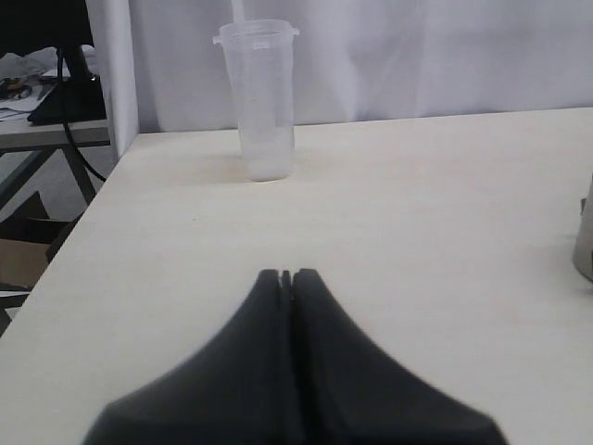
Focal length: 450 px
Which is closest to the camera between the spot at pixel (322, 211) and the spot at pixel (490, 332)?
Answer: The spot at pixel (490, 332) is nearer the lens.
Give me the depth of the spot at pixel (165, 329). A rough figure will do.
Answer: That's 0.36 meters.
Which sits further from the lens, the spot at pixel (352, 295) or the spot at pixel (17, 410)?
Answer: That would be the spot at pixel (352, 295).
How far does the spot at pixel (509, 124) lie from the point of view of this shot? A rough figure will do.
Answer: About 0.64 meters.
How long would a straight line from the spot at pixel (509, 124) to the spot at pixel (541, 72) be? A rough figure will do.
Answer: 0.09 meters or so.
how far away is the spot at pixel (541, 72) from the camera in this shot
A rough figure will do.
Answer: About 0.65 meters.
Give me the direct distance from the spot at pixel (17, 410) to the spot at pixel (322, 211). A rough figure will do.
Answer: Just about 0.31 meters.
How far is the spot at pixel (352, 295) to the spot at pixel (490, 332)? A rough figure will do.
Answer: Somewhere around 0.11 meters.
